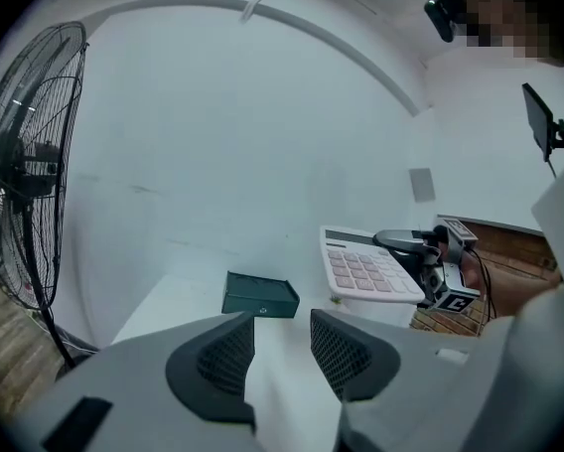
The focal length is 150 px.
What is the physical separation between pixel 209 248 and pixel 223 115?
51.6 centimetres

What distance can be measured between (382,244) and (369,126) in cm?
82.0

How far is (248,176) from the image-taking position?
54.6 centimetres

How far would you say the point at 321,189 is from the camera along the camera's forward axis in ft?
2.09

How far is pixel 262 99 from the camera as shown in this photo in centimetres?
52.2

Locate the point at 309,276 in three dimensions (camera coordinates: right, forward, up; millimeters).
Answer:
(128, 671, -238)

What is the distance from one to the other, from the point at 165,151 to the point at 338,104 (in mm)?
803

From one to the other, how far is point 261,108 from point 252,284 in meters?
0.69

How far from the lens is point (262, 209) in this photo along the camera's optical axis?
57.5cm

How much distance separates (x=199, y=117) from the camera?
46.5cm

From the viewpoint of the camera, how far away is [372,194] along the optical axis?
734mm

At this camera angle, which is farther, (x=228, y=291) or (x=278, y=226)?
(x=278, y=226)

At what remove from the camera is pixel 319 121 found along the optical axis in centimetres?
60.1

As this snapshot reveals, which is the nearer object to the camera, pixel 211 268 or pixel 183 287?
pixel 183 287

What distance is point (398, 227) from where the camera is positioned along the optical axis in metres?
0.84

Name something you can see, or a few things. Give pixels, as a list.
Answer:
- calculator (369, 266)

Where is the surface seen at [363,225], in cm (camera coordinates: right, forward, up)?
(43.5, 73.7, 0.8)
